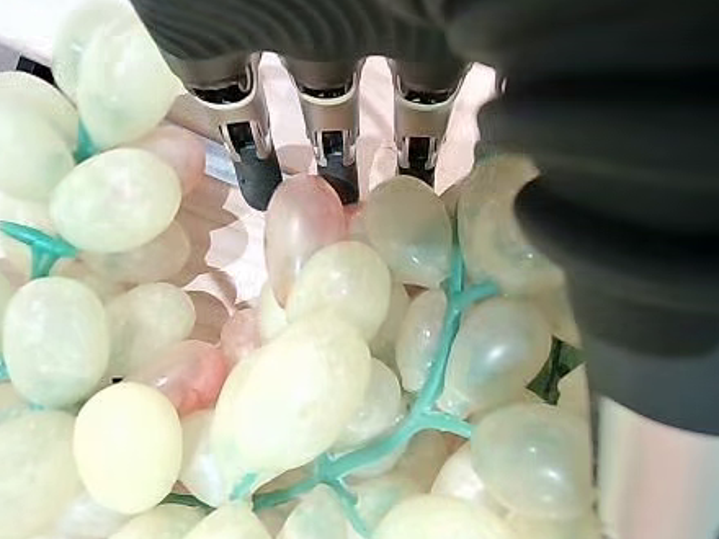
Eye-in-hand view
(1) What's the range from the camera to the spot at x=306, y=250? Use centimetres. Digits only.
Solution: 12.0
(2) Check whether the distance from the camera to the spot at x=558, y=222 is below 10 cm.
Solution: Yes
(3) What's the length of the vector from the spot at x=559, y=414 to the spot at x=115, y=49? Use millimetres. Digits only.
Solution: 134
